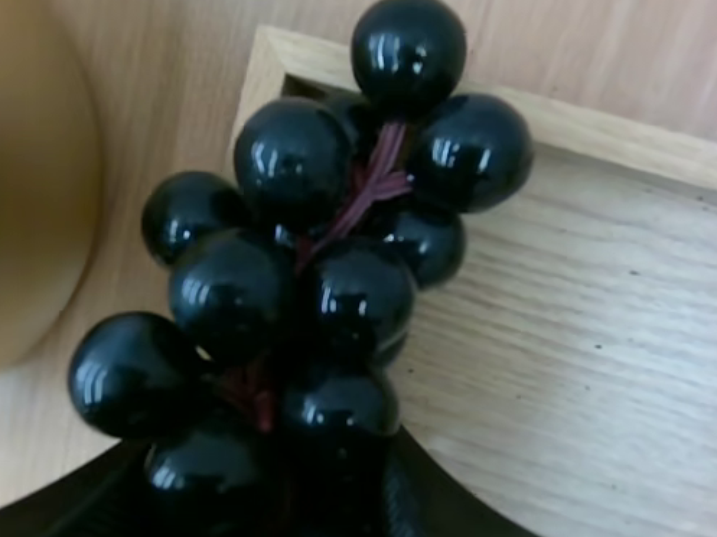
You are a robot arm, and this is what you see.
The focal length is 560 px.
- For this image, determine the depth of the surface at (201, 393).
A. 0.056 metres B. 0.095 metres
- B
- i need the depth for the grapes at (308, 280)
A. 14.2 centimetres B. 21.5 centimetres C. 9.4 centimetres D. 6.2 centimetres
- C
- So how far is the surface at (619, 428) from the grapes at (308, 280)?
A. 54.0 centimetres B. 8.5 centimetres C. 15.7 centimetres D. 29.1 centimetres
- B
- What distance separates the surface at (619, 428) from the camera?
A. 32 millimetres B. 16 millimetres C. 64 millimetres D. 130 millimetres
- D
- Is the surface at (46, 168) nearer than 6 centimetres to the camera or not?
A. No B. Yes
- A
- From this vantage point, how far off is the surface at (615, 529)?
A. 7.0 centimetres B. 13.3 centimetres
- B
